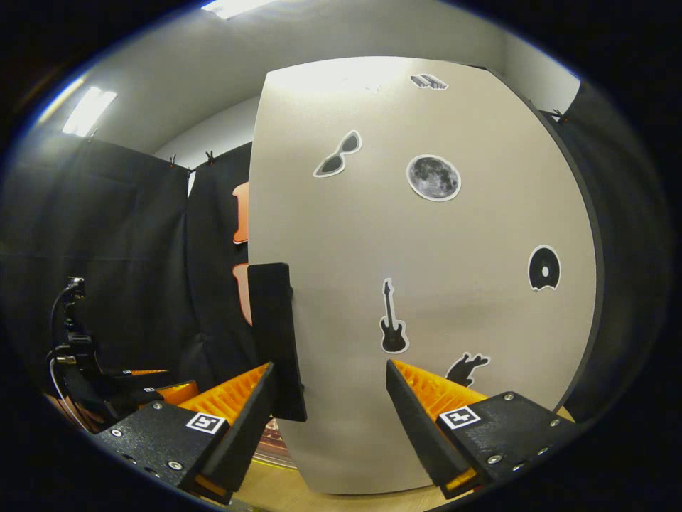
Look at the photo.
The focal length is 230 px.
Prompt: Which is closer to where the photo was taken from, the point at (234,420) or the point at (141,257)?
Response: The point at (234,420).

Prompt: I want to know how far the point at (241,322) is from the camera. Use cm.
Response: 60.9 centimeters.

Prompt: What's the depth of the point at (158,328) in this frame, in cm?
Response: 65.4 centimeters.

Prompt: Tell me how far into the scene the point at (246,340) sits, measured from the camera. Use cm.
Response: 61.6 centimeters.

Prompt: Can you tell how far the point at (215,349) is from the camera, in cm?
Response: 63.4 centimeters.

